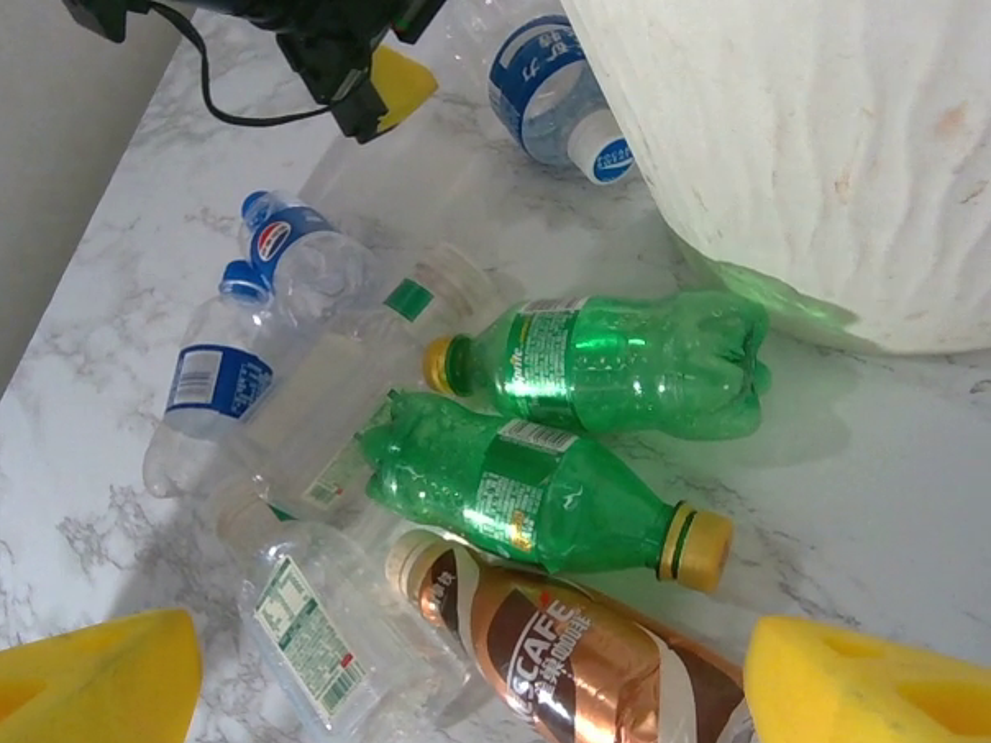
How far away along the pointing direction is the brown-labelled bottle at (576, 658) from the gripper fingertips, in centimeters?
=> 9.7
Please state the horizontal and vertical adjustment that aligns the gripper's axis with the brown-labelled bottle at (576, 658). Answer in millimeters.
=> 36 to the right, 104 down
